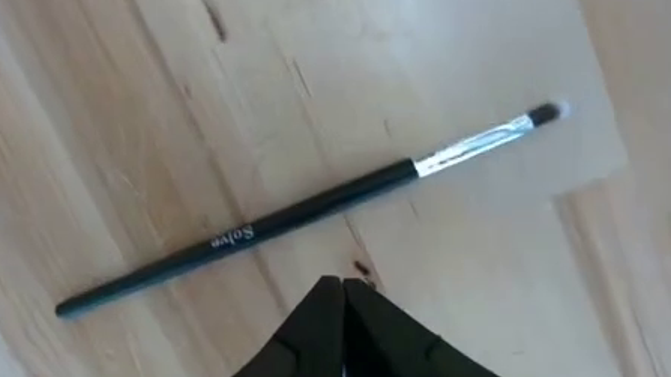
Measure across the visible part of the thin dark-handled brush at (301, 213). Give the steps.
True size ≈ 14.3 cm
Opposite edges: (55, 312), (564, 108)
Apparent size = √((564 - 55)² + (312 - 108)²) = 548 px
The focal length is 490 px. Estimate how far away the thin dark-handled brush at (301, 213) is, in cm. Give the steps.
Depth = focal length · true size / apparent size = 490 · 14.3 / 548 = 12.8 cm
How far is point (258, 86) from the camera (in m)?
0.121
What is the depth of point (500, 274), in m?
0.130
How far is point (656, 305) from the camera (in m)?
0.132
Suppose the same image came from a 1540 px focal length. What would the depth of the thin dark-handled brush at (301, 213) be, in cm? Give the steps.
Depth = focal length · true size / apparent size = 1540 · 14.3 / 548 = 40.2 cm
